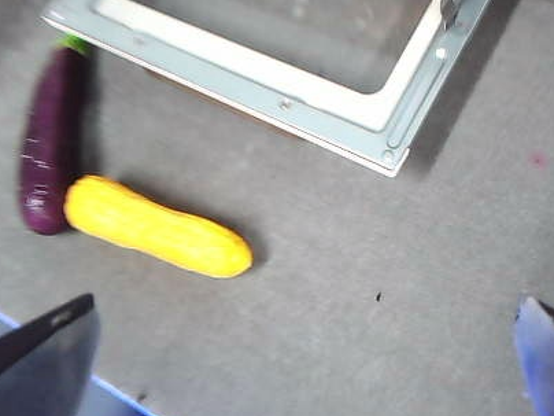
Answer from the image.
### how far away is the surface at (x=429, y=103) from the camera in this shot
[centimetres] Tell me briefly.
The estimated depth of the surface at (x=429, y=103) from the camera is 37.0 centimetres.

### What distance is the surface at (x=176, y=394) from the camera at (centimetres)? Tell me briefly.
The surface at (x=176, y=394) appears at a camera distance of 40.0 centimetres.

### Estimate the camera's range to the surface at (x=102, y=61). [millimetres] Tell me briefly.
The camera sees the surface at (x=102, y=61) at a depth of 498 millimetres.

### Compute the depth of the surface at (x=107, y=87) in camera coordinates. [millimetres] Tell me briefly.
Seen from the camera, the surface at (x=107, y=87) lies at a depth of 489 millimetres.

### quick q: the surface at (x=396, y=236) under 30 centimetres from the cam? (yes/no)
No.

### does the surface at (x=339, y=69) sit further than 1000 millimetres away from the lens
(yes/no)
No.

